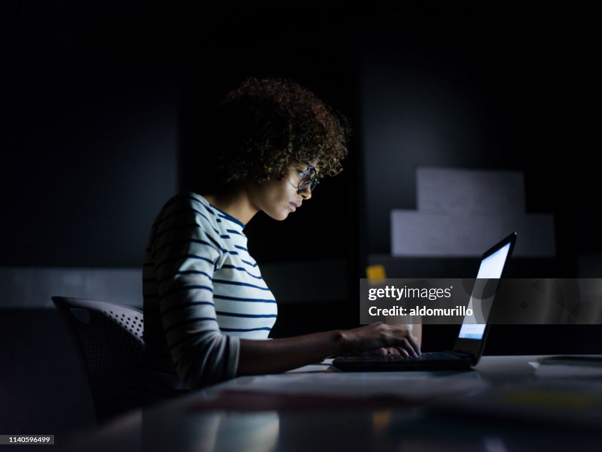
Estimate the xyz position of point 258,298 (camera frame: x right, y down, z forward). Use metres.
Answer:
(-0.09, 0.16, 1.23)

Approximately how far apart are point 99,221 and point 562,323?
2677 millimetres

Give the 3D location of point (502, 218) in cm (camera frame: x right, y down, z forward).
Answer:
(114, -4, 310)

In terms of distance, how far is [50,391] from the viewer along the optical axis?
2918 millimetres

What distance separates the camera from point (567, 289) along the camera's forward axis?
3.05m

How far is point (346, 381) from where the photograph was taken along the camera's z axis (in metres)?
0.87

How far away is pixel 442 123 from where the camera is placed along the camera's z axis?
123 inches

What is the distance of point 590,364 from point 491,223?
2019 mm

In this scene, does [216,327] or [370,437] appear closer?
[370,437]

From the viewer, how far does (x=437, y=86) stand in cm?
315

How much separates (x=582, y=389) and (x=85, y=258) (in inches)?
114

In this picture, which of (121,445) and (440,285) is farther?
(440,285)

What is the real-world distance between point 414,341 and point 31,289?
8.42ft

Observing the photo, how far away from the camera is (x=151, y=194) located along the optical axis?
342 centimetres

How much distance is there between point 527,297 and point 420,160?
3.30 feet

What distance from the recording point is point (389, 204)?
2990 millimetres

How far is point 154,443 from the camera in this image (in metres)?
0.46

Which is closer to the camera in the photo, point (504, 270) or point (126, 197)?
point (504, 270)

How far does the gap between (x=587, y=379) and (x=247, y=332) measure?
65 cm

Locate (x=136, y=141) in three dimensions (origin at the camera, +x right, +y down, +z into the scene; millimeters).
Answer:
(-1022, -523, 3408)

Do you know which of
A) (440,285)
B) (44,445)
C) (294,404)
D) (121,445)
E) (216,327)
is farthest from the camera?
(440,285)

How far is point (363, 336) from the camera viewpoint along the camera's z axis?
100 centimetres

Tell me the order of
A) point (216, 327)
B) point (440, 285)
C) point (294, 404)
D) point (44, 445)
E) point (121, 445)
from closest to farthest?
point (121, 445)
point (294, 404)
point (216, 327)
point (44, 445)
point (440, 285)
